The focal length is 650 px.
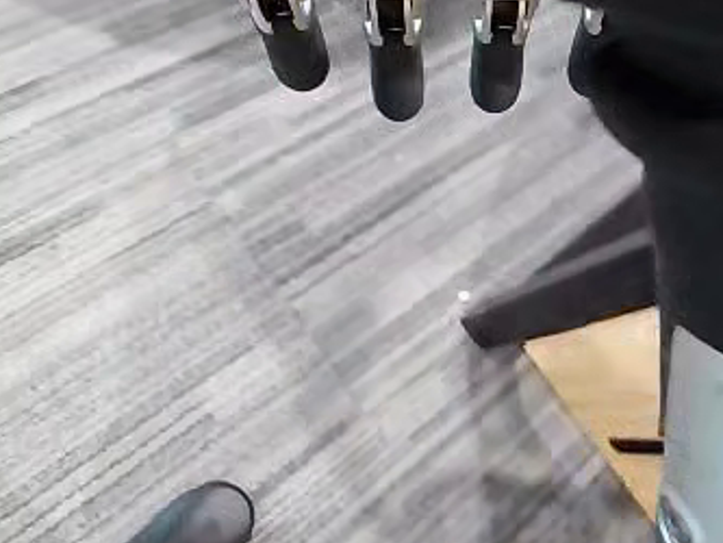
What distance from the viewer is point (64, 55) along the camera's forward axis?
64.2 centimetres

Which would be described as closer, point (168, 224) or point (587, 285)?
point (587, 285)

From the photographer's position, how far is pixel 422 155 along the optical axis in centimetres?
66.9

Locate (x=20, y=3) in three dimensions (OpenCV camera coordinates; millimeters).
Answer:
(-303, -243, 648)

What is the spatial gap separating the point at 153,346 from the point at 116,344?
0.028 metres

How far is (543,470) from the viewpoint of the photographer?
608mm

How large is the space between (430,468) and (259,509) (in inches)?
5.85

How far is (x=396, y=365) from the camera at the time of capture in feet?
2.006

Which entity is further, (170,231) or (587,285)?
(170,231)

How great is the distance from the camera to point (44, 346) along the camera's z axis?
1.893 ft

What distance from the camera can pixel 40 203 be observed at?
0.608m

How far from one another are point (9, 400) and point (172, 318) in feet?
0.425

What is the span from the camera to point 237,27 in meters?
0.671

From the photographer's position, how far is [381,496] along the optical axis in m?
0.580

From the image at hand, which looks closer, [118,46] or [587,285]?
[587,285]

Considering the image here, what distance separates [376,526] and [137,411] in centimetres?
21.9

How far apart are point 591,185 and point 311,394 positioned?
0.368 m

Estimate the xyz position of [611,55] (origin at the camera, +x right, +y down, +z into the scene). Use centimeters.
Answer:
(2.7, -2.3, 6.7)

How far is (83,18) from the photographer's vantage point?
0.652m

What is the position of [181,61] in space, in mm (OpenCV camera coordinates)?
(-167, -200, 655)
